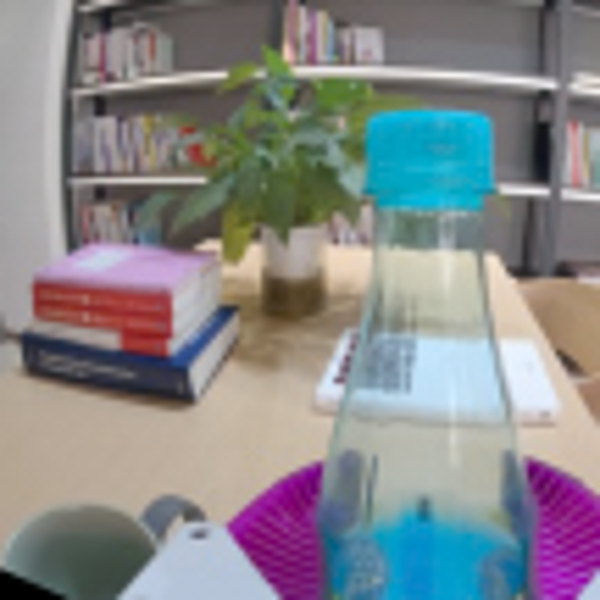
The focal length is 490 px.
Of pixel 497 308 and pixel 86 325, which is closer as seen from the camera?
pixel 86 325

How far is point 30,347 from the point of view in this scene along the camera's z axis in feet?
1.726

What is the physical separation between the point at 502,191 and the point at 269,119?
137.4cm

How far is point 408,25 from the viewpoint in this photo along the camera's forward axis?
1.772 metres

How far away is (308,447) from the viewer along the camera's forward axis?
0.423 metres

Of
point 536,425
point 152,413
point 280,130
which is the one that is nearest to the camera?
point 536,425

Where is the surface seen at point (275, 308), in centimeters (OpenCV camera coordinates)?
(-3.8, 1.2, 71.9)

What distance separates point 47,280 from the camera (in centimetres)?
51.2

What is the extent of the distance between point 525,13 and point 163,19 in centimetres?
168.1

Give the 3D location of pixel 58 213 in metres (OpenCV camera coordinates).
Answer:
(-1.216, -0.381, 2.136)

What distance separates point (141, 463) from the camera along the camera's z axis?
398 millimetres

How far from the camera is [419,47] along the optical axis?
179.3cm

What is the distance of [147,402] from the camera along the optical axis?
1.617 ft

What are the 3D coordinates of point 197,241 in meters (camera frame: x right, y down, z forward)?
(-0.518, -0.277, 2.364)

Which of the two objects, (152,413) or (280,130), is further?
(280,130)

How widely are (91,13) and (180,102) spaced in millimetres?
733

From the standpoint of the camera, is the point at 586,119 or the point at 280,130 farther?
the point at 586,119

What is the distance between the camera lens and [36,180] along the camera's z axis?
6.726 ft

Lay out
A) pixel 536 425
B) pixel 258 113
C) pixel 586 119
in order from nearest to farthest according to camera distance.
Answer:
pixel 536 425
pixel 258 113
pixel 586 119

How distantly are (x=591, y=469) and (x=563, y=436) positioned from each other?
5.7cm

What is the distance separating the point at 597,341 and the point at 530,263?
1226mm

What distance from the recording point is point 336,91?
608 mm

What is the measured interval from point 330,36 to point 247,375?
161.8 centimetres
